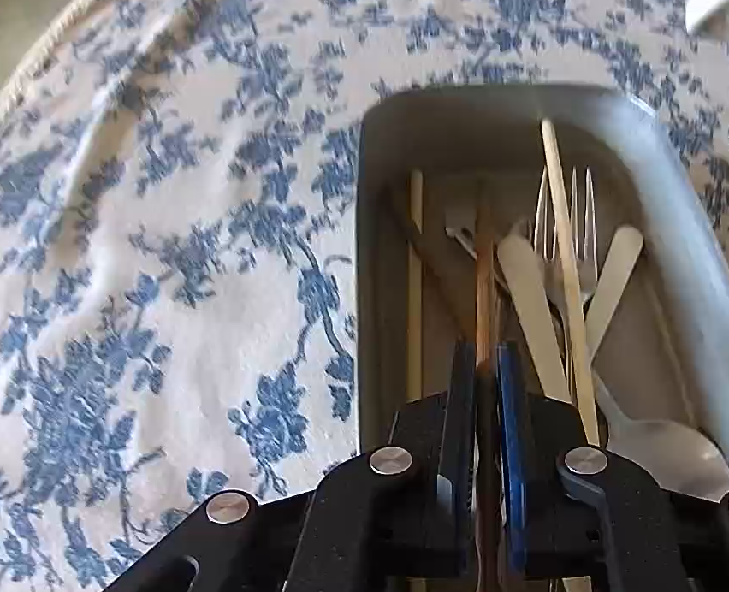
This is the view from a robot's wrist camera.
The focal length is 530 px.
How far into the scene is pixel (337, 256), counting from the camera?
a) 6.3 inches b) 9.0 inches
b

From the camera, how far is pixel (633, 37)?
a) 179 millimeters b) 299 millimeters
b

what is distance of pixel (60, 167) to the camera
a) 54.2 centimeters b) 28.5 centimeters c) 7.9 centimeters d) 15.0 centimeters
b

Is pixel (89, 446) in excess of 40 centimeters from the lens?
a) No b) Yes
a

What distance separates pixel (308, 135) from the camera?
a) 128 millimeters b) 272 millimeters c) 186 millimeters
b

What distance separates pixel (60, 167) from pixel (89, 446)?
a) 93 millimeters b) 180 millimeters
b

